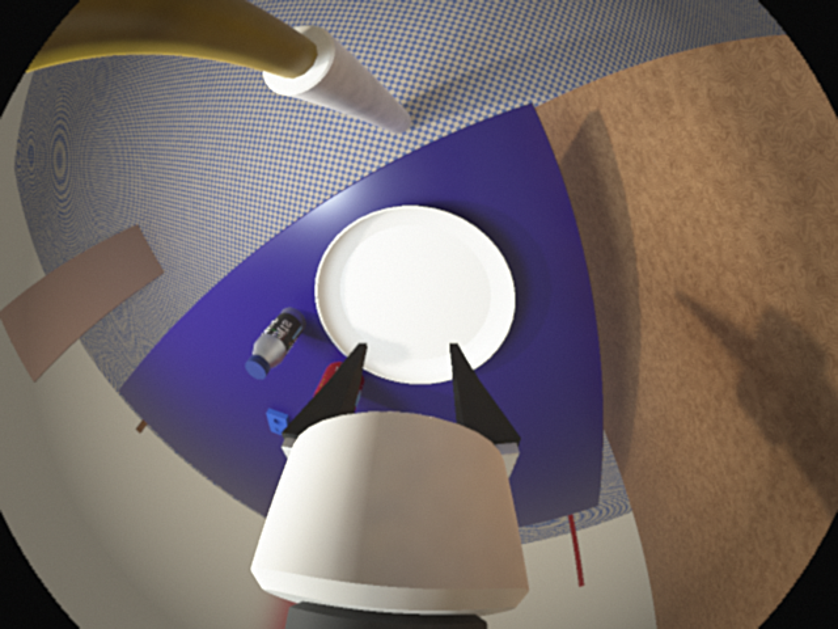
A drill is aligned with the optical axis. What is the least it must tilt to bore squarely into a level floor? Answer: 32°
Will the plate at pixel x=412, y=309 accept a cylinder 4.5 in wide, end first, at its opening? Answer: yes
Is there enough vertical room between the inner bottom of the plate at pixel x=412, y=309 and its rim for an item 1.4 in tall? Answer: no
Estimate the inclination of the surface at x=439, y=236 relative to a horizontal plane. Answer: 2°
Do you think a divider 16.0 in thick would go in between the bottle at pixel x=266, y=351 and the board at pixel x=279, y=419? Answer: no
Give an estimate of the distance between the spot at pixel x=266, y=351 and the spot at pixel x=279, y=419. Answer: 11.6 in
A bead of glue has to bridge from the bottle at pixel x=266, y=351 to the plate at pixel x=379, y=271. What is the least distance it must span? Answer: 1.8 in
